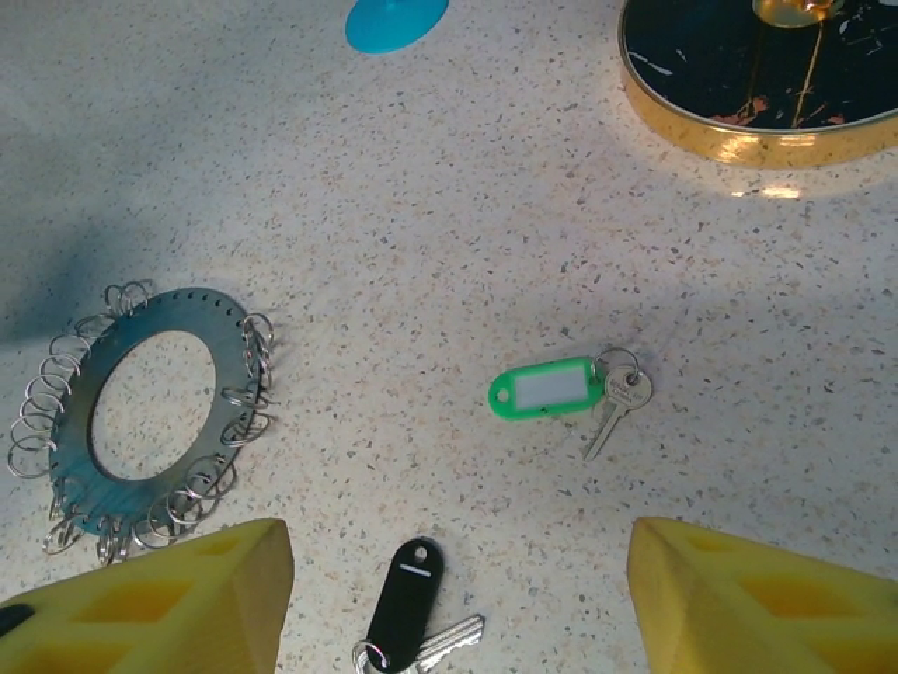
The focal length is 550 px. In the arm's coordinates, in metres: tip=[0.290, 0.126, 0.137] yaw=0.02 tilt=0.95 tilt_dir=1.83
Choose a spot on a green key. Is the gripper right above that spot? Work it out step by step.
Green key: pixel (545, 388)
Going straight down, the gripper lands at: (565, 579)
Offset right in the image ≈ -0.002 m
Offset up in the image ≈ 0.074 m
Image right, in the arm's axes = (cos(yaw), sin(yaw)) = (cos(0.02), sin(0.02)) = (1.000, 0.020)
Image up, in the arm's axes = (-sin(yaw), cos(yaw)) = (-0.020, 1.000)
Move = offset right × image right + offset up × image up = -0.002 × (1.000, 0.020) + 0.074 × (-0.020, 1.000) = (-0.003, 0.074) m
Target = tip + move = (0.290, 0.126) + (-0.003, 0.074) = (0.287, 0.200) m
Distance to move = √((-0.003)² + 0.074²) = 0.074 m
Lined up (within 0.02 m)? 0.074 ≥ 0.02, so no
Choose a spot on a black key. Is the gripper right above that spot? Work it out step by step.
Black key: pixel (403, 604)
Going straight down, the gripper lands at: (565, 579)
Offset right in the image ≈ -0.063 m
Offset up in the image ≈ -0.008 m
Image right, in the arm's axes = (cos(yaw), sin(yaw)) = (cos(0.02), sin(0.02)) = (1.000, 0.020)
Image up, in the arm's axes = (-sin(yaw), cos(yaw)) = (-0.020, 1.000)
Move = offset right × image right + offset up × image up = -0.063 × (1.000, 0.020) + (-0.008) × (-0.020, 1.000) = (-0.063, -0.009) m
Target = tip + move = (0.290, 0.126) + (-0.063, -0.009) = (0.227, 0.117) m
Distance to move = √((-0.063)² + (-0.009)²) = 0.064 m
Lined up (within 0.02 m)? 0.064 ≥ 0.02, so no
